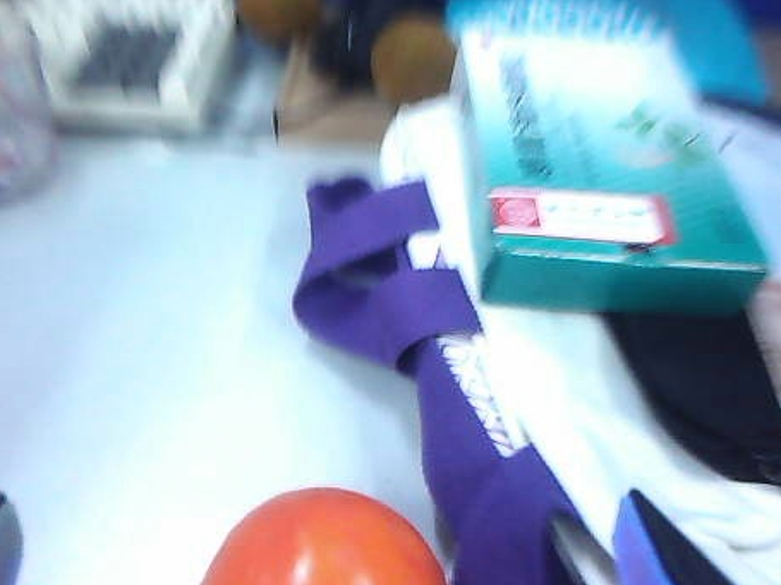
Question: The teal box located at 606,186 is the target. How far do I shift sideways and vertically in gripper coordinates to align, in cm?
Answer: right: 9.2, down: 7.9

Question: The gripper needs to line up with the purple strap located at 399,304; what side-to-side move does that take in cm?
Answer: right: 0.8

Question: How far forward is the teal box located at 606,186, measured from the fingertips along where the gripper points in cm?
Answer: 21.2

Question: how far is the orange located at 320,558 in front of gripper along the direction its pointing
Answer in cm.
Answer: 6.9

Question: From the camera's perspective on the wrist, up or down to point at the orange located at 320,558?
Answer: down

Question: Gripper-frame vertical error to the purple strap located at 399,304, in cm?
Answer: down: 11.8

